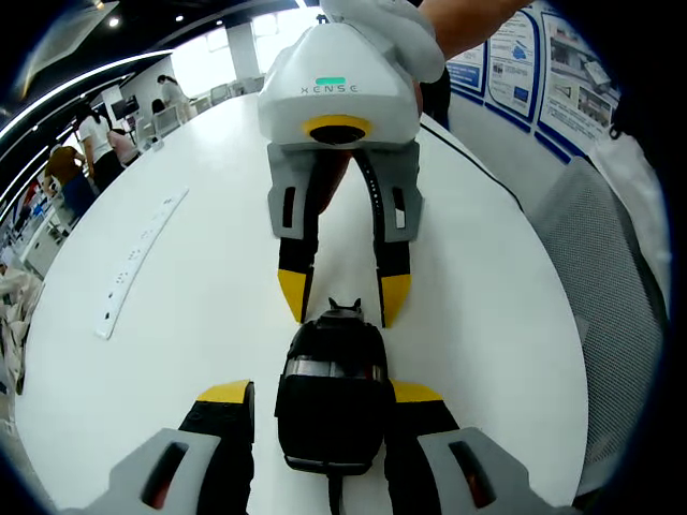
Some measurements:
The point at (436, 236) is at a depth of 23.0 centimetres.
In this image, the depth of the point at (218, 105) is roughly 109.5 centimetres.
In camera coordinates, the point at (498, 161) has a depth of 122.9 centimetres.
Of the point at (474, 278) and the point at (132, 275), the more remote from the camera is the point at (132, 275).
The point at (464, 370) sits 14.5 centimetres from the camera.
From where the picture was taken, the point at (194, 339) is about 17.4 centimetres away.
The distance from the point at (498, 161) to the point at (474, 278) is 176.7 centimetres.
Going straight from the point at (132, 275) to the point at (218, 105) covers 149.7 centimetres.
